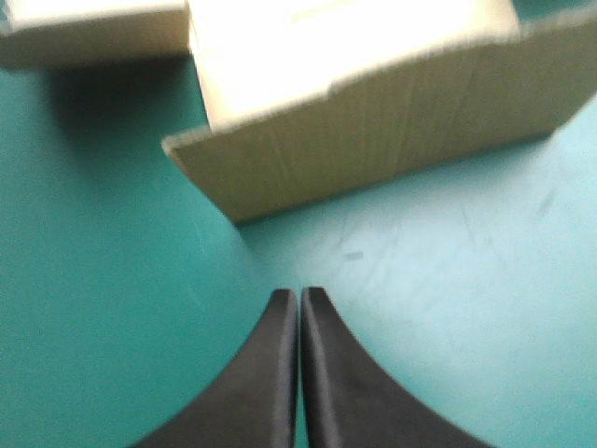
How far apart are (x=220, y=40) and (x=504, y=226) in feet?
0.630

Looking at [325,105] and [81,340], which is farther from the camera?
[81,340]

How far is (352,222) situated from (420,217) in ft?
0.118

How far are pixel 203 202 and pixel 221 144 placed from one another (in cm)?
10.1

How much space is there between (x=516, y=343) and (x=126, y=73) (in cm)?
26.4

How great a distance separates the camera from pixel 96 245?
0.866ft

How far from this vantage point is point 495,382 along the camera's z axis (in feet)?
0.736

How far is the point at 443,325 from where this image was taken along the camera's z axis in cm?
23.3

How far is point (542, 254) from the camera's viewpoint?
0.234 metres

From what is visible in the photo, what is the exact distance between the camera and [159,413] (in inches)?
9.44

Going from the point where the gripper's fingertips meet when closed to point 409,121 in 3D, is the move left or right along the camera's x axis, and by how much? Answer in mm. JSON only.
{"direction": "right", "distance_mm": 46}

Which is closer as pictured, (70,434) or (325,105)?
(325,105)

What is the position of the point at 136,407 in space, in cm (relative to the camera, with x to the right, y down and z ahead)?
(-8.2, 10.7, 24.2)

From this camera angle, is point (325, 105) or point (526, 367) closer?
point (325, 105)

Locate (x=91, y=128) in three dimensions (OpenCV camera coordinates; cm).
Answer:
(-12.2, -4.4, 28.0)

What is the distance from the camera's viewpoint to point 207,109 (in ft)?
0.889

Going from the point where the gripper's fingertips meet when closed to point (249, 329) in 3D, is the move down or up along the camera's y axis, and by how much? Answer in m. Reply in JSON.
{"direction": "down", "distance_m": 0.036}

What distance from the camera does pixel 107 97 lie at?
0.930 feet

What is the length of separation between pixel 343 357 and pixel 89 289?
0.708ft

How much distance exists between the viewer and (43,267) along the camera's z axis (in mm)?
265

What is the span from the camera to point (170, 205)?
263 mm

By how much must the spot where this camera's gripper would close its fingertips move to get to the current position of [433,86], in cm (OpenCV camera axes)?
(4.8, -7.3, 4.7)

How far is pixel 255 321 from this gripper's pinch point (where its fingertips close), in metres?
0.130

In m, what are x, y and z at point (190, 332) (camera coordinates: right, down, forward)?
(-0.056, 0.070, 0.247)

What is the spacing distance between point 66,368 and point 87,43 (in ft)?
0.578
